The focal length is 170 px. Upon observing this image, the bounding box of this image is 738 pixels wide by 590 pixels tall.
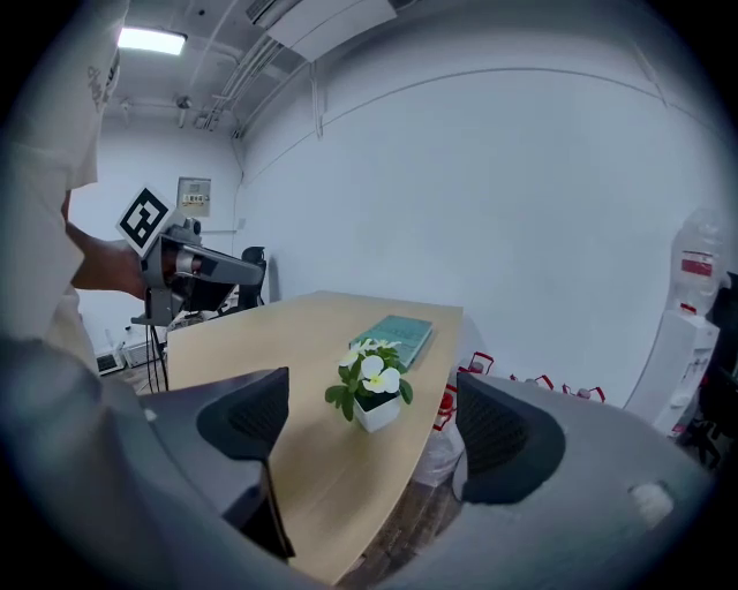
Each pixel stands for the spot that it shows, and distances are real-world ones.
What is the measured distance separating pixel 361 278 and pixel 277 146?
174.2 centimetres

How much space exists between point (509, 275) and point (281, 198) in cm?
187.7

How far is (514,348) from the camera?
700 mm

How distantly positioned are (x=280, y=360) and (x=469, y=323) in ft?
2.792

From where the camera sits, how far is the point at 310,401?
29.5cm

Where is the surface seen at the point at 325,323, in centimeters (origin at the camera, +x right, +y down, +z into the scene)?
(-17.3, 13.1, 68.5)

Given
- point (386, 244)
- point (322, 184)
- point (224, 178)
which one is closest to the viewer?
point (386, 244)

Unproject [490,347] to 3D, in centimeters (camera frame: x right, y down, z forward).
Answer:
(62.8, 29.3, 76.8)

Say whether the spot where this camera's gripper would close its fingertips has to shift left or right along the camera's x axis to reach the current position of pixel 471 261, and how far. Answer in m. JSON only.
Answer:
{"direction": "right", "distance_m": 0.498}

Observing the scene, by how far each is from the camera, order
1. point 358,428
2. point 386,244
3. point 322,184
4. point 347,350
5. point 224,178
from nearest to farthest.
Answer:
point 358,428 < point 347,350 < point 386,244 < point 322,184 < point 224,178

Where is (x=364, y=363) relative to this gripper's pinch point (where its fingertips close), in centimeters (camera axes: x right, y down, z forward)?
(0.2, 4.0, 10.7)

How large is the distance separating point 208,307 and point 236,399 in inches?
8.90

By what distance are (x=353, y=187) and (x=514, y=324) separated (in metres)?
1.214

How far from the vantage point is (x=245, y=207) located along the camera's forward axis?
6.411 feet

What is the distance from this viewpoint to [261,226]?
1764 mm

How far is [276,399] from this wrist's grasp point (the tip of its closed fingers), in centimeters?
5.3

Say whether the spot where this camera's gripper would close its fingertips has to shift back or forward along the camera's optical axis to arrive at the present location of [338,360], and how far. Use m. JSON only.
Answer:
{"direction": "forward", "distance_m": 0.332}

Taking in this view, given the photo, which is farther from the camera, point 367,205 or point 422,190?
point 367,205

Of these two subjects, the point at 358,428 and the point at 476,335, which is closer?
the point at 358,428

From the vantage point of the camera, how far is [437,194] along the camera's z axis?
77.9 centimetres

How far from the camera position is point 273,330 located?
0.615 meters

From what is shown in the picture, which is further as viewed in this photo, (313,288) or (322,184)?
(313,288)

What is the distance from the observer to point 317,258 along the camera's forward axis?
1342 mm

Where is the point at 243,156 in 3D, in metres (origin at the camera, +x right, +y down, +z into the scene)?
(-1.836, -1.985, 1.850)

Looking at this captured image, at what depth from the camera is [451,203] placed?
753 mm

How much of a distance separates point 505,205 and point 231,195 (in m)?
2.975

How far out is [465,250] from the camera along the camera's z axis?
0.767 m
